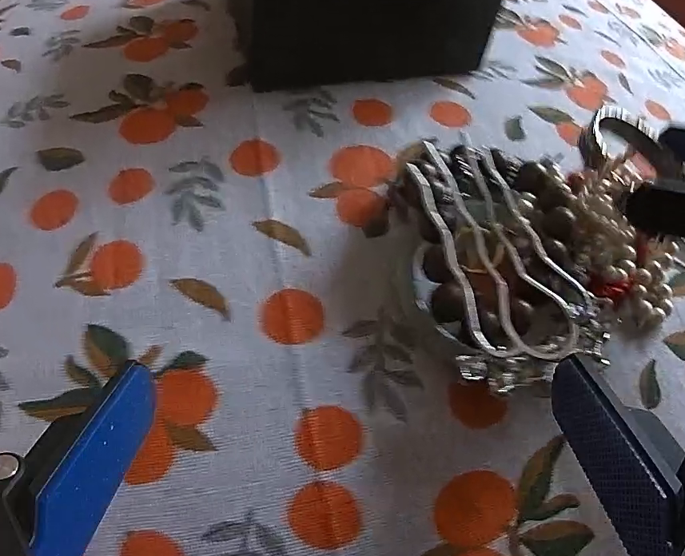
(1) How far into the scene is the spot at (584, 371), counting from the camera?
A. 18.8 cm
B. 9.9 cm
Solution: B.
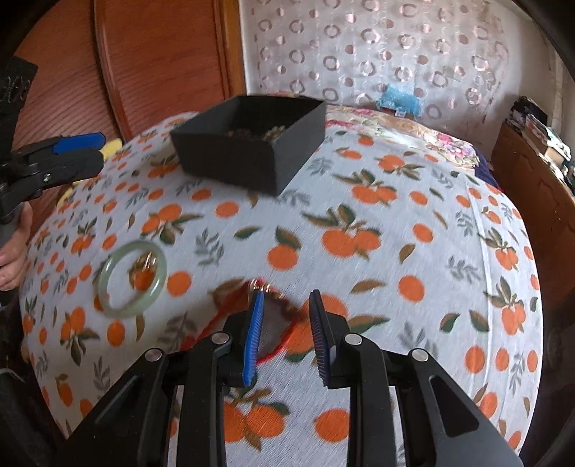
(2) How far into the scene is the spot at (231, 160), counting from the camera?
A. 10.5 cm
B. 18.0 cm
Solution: B.
